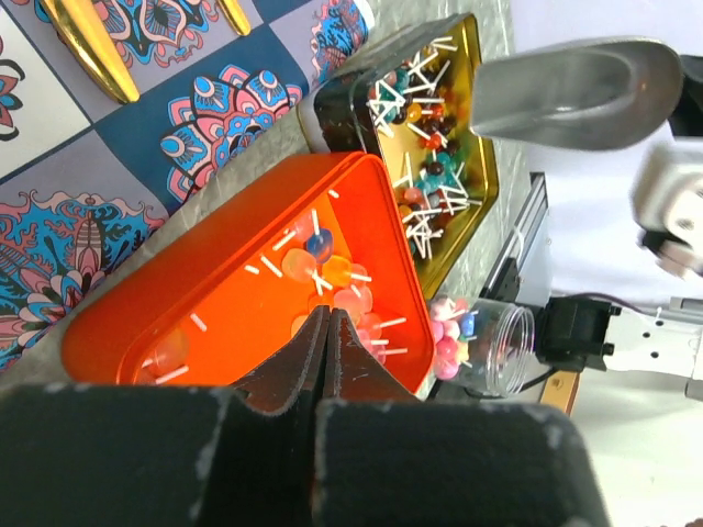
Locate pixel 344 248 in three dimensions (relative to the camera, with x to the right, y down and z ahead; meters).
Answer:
(-0.004, -0.013, 0.316)

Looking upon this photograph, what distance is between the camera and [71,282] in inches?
6.78

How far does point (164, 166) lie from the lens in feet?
0.654

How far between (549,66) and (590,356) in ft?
1.081

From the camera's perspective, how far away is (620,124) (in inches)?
12.57

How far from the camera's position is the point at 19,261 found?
0.163 metres

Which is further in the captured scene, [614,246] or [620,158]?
[614,246]

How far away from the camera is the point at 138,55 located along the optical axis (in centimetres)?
19.1

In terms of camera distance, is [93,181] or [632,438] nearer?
[93,181]

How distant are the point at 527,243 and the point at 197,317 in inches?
23.91

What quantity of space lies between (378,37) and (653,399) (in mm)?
1226

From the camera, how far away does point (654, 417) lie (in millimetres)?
1110

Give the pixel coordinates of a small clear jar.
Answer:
(516, 351)

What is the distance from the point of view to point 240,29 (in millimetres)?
228

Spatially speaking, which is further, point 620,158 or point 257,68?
point 620,158

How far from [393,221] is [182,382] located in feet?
0.513

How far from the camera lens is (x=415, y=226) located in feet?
1.183

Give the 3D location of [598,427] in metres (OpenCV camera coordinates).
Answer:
(0.690, 0.449, 1.182)

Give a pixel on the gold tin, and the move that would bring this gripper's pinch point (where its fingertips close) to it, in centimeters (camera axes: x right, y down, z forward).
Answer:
(483, 198), offset (13.6, -8.4, 26.8)

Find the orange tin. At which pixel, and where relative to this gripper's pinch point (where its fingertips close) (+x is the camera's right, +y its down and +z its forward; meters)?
(198, 296), offset (-0.055, -0.005, 0.023)
